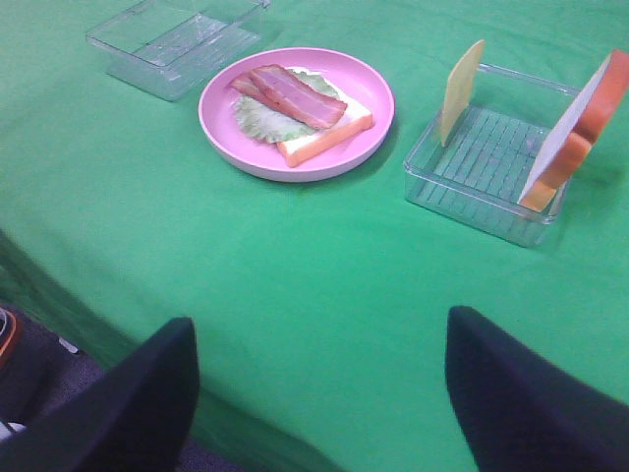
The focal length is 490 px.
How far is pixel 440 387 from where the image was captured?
1.157 ft

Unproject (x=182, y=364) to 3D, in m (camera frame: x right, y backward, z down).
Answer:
(-0.028, -0.105, 0.031)

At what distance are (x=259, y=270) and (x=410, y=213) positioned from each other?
5.88 inches

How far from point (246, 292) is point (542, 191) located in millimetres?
265

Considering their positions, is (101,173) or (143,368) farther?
(101,173)

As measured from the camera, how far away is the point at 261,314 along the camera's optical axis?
0.390 meters

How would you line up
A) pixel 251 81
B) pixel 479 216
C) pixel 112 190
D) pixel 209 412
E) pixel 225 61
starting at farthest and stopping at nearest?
pixel 225 61
pixel 251 81
pixel 112 190
pixel 479 216
pixel 209 412

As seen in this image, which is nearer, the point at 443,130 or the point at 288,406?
the point at 288,406

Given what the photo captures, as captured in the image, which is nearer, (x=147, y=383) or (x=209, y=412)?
(x=147, y=383)

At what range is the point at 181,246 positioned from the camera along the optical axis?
43.3cm

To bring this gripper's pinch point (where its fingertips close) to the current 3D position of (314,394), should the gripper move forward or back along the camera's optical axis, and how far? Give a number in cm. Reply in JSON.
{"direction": "forward", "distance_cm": 23.0}

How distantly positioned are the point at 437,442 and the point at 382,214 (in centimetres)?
19.8

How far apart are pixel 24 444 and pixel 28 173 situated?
0.496 meters

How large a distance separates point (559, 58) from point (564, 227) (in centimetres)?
28.1

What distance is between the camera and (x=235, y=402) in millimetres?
362

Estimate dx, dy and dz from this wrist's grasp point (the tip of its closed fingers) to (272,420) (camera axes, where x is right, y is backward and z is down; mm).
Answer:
(-30, -227, 111)

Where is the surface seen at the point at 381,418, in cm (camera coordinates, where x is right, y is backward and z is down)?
(4.6, -33.9, 13.7)

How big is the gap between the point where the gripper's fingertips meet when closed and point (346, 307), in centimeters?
27.7

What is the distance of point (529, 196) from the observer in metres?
0.432

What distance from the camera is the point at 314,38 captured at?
0.650 metres

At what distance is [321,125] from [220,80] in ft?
0.466

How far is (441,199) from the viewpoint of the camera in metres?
0.444

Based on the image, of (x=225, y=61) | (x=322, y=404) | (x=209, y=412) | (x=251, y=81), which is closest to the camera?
(x=322, y=404)

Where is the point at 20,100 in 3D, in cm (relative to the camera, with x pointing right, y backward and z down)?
(-33.6, -56.7, -13.4)

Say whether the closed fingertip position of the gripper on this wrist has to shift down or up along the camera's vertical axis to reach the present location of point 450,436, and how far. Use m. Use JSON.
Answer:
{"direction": "down", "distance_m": 0.115}

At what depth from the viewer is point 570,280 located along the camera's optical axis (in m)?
0.410

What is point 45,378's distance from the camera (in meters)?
1.016
